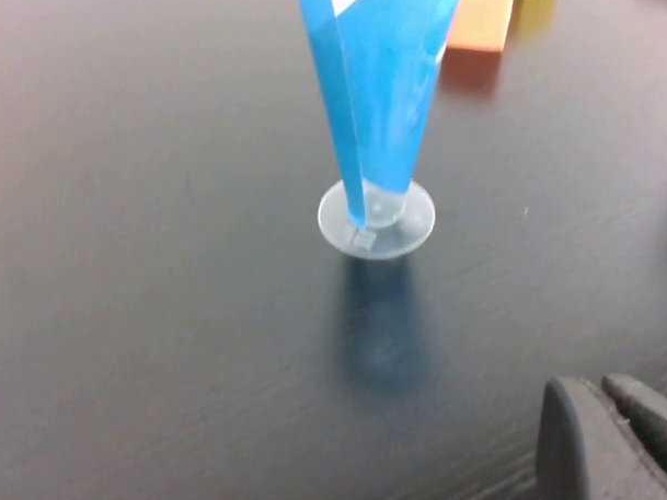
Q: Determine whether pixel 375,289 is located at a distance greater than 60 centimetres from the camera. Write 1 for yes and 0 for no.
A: 0
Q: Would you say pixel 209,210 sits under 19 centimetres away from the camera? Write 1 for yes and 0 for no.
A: 0
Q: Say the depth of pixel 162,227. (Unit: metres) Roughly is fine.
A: Roughly 0.30 metres from the viewpoint.
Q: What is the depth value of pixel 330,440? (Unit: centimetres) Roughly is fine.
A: Estimated at 23 centimetres.
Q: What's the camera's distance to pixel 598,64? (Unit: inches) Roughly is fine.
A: Its depth is about 15 inches.
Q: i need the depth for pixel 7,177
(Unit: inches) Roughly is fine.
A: Roughly 13 inches.
